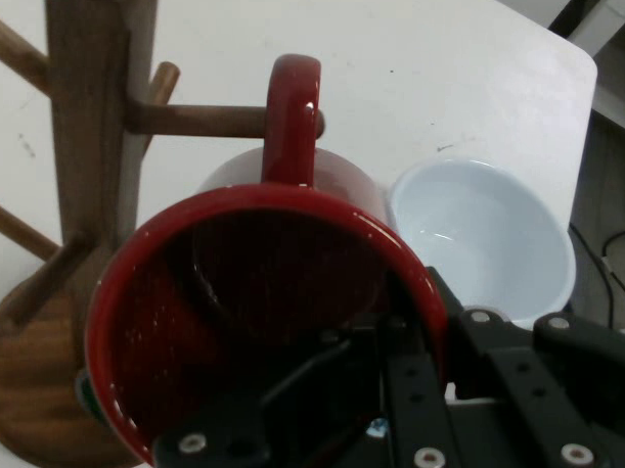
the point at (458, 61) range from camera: 68.2 centimetres
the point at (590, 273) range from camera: 138.9 centimetres
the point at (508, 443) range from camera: 10.5 centimetres
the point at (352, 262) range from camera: 22.3 centimetres
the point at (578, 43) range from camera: 121.6 centimetres
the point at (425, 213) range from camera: 50.0 centimetres
